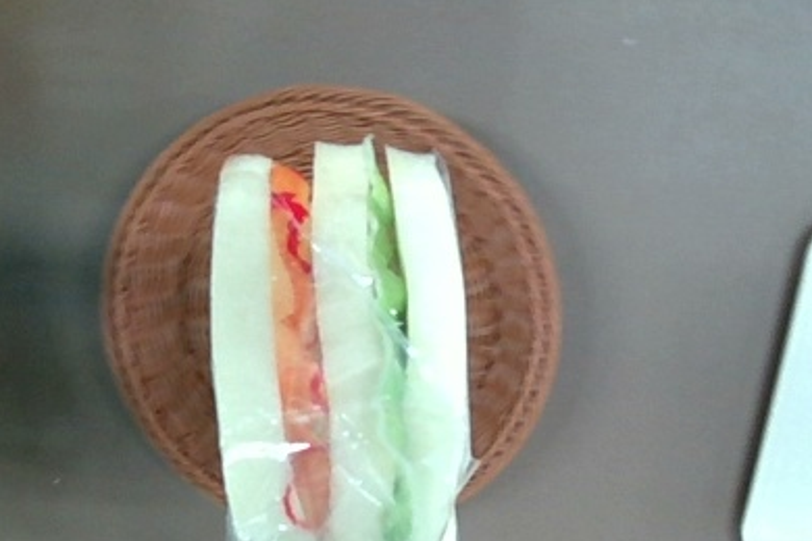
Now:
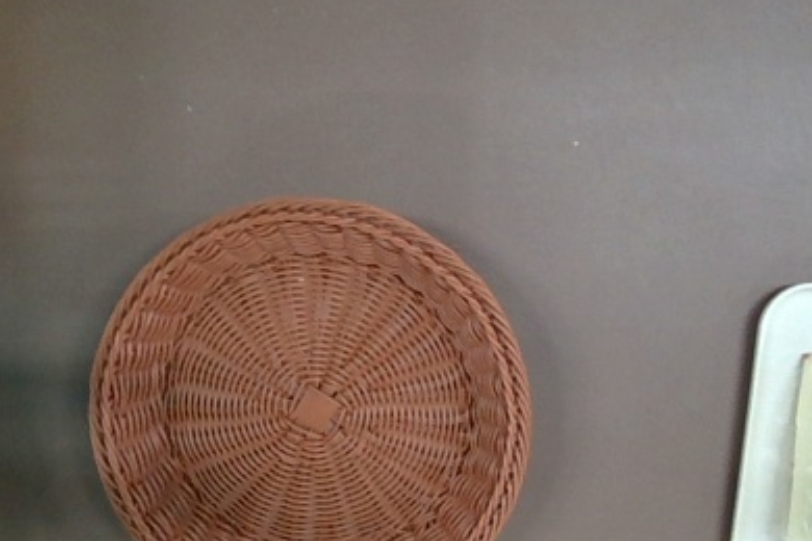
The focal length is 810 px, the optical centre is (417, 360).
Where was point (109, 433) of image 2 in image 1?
[122, 326]
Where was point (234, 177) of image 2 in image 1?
[259, 61]
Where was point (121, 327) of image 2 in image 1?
[136, 216]
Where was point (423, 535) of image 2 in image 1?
hidden
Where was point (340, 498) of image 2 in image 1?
hidden
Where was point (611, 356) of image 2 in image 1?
[647, 275]
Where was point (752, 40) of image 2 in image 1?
out of view
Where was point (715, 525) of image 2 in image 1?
[739, 456]
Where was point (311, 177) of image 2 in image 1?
[341, 65]
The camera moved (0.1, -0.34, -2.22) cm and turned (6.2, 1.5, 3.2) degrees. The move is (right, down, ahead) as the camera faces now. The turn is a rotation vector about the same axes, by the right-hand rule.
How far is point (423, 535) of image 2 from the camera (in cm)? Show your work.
Match in image 1: hidden, so can't triangulate
Estimated depth ≈ 57.1 cm
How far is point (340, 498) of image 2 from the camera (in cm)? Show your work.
Match in image 1: hidden, so can't triangulate
Estimated depth ≈ 58.4 cm
